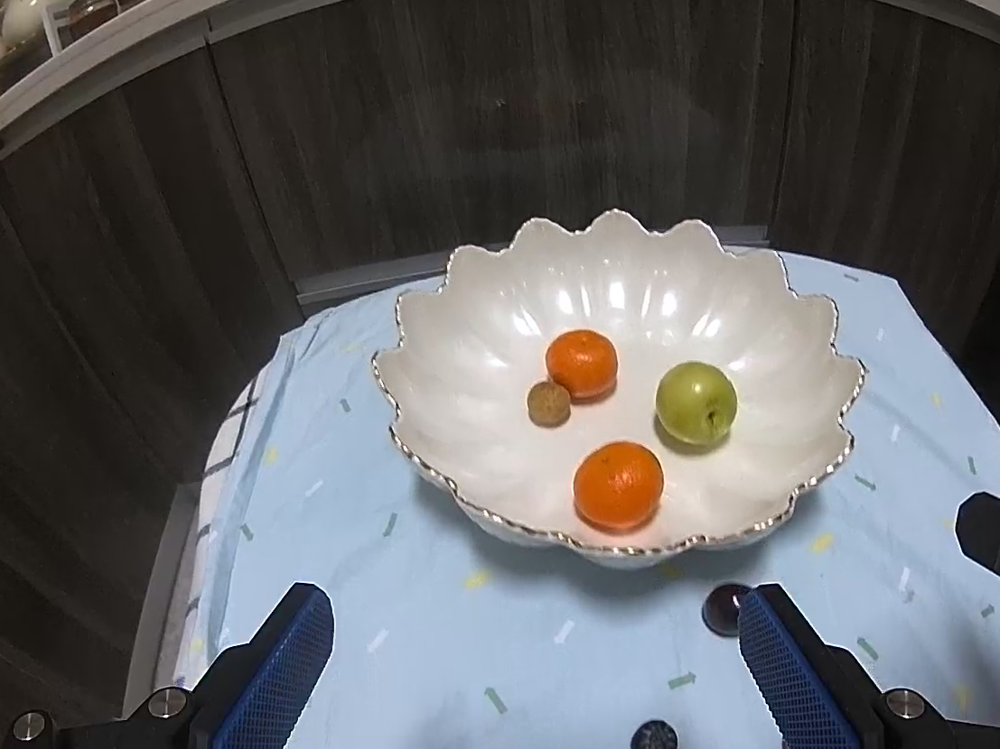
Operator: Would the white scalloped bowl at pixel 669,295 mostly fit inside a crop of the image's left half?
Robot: no
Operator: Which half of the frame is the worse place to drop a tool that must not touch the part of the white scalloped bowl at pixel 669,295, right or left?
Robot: right
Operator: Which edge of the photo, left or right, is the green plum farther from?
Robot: left
